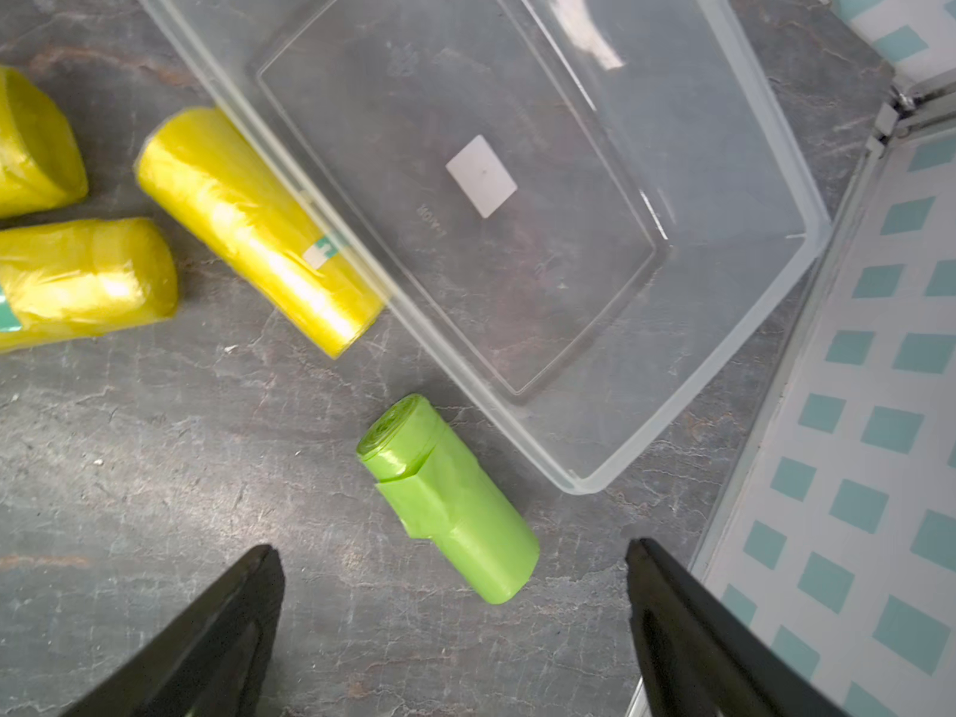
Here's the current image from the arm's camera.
What would it take, sideways and vertically, for the arm to point at the yellow roll at pixel (202, 172)? A rough figure will do. Use a full sentence.
To center the yellow roll at pixel (202, 172) on the tool axis, the gripper moves 12 cm left and 7 cm up.

Q: lateral offset of the teal sticker at pixel (910, 633) from the end effector's fingertips. A rough figure will do. Use a full sentence.
Centering the tool tip on the teal sticker at pixel (910, 633) calls for a sideways translation of 29 cm right.

The teal sticker at pixel (910, 633) is how far from the camera? A rough figure will do. Use a full sentence.
Relative to the camera, the teal sticker at pixel (910, 633) sits at a depth of 25 cm.

Is the yellow roll at pixel (202, 172) beyond where the jaws end up after a 20 cm advance along their pointing direction? Reply YES or NO.
NO.

